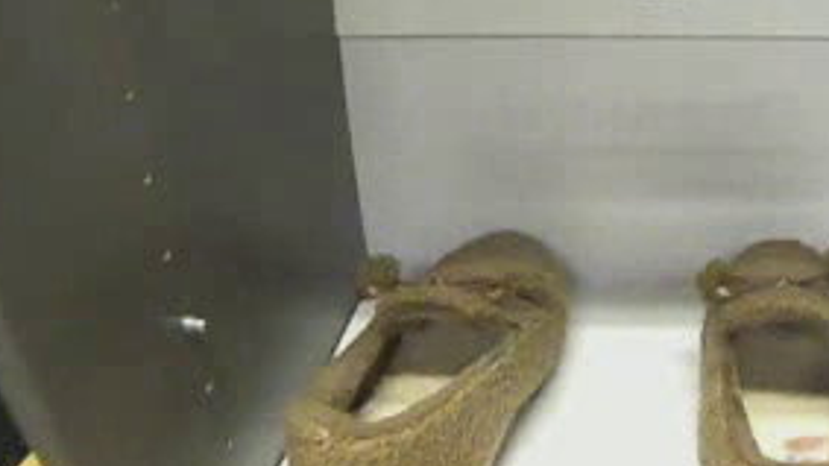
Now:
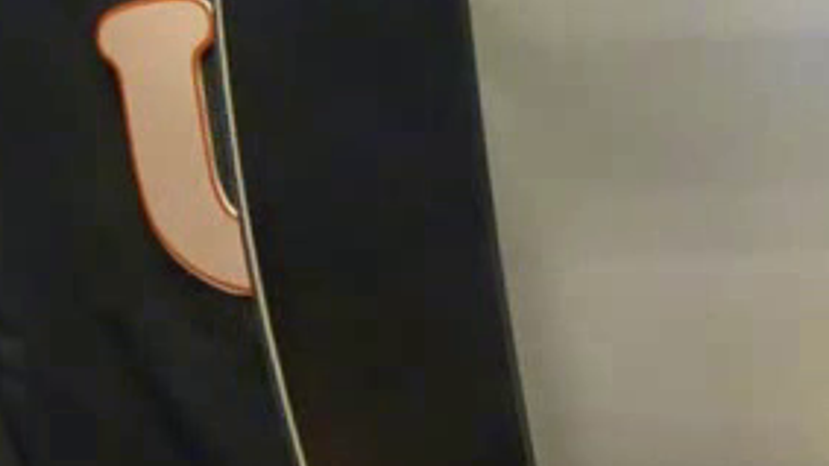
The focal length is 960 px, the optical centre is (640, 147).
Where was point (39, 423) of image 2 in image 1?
out of view
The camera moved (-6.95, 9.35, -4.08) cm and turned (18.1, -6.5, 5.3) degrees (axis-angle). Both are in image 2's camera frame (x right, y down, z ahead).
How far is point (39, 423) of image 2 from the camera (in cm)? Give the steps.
Same point in image 1: out of view, so can't triangulate
Estimated depth ≈ 75.6 cm
